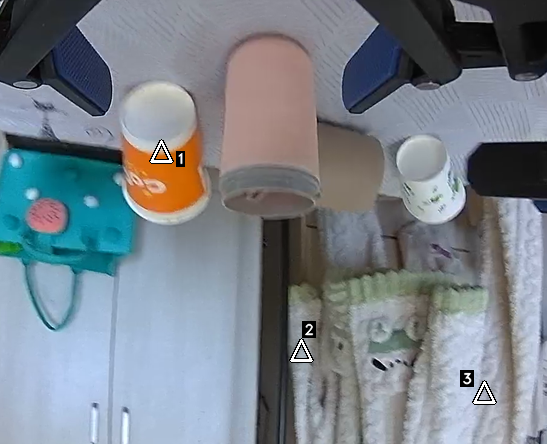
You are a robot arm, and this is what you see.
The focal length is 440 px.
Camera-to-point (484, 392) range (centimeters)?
91.5
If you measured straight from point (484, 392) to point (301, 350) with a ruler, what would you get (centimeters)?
45.5
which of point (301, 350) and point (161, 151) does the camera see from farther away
point (301, 350)
